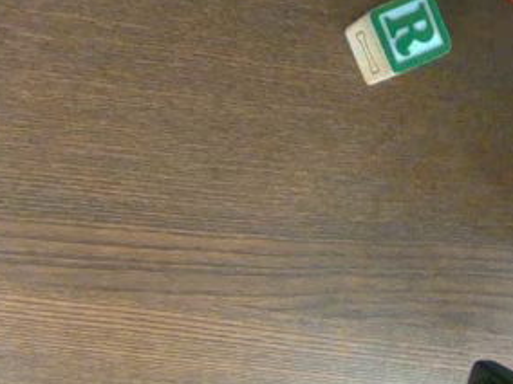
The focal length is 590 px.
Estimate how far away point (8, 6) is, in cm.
27.2
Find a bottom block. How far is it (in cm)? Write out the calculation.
Location: (398, 36)
Endpoints: (384, 5), (411, 68)
Size in the image = √((411 − 384)² + (68 − 5)²) = 69 px
Real size ≈ 3.0 cm
Distance = focal length × real size ÷ size in the image = 590 × 3.0 ÷ 69 = 25.7 cm
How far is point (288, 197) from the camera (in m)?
0.281
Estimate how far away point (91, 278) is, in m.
0.276
